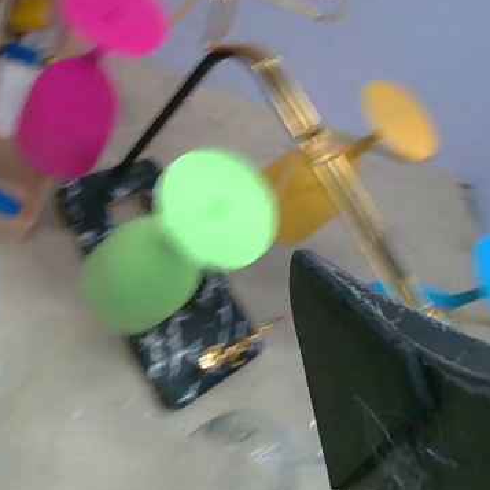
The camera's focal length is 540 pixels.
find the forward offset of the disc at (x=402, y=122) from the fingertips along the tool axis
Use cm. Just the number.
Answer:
22.2
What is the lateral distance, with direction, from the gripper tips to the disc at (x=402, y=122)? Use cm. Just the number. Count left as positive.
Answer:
-18.9
